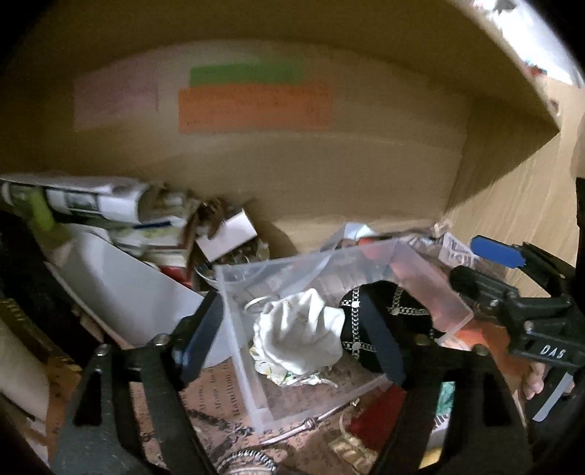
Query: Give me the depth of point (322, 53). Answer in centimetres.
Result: 22.1
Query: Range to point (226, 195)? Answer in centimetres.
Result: 31.2
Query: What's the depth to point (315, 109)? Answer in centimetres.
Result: 27.0
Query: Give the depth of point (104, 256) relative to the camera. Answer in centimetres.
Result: 16.1
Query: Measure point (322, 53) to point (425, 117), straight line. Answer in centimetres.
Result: 20.9
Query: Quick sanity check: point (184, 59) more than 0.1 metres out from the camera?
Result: Yes
